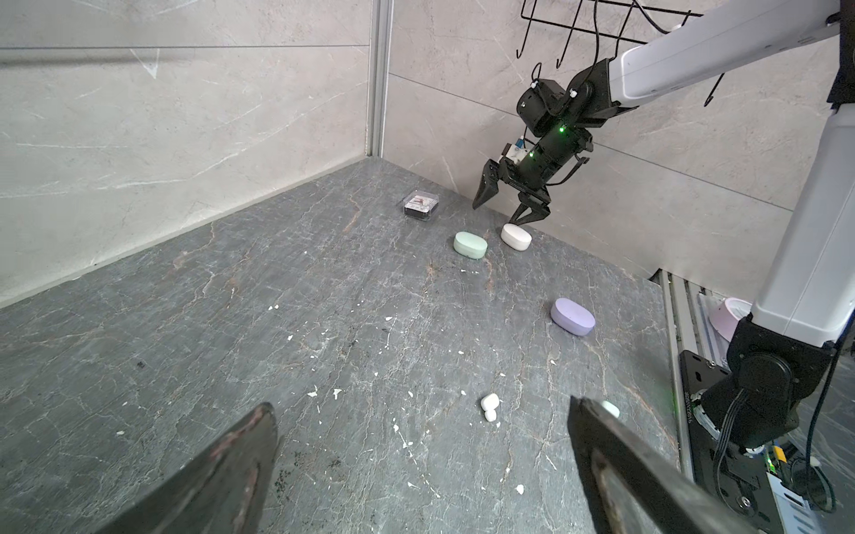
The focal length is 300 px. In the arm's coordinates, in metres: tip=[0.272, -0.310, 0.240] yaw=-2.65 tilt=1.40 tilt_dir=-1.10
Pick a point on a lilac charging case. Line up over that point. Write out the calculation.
Lilac charging case: pixel (571, 316)
Going straight down, the gripper lands: below the picture
Gap right in the picture ≈ 0.246 m
Gap up in the picture ≈ 0.254 m
Picture right, in the arm's axes = (cos(yaw), sin(yaw)) = (cos(-2.65), sin(-2.65)) = (-0.882, -0.472)
Picture up, in the arm's axes = (-sin(yaw), cos(yaw)) = (0.472, -0.882)
Move = gap right × picture right + gap up × picture up = 0.246 × (-0.882, -0.472) + 0.254 × (0.472, -0.882) = (-0.097, -0.340) m
Target = tip + move = (0.272, -0.310) + (-0.097, -0.340) = (0.175, -0.650) m
Distance to move = √((-0.097)² + (-0.340)²) = 0.354 m
Lined up before moving (within 0.02 m)? 0.354 ≥ 0.02, so no
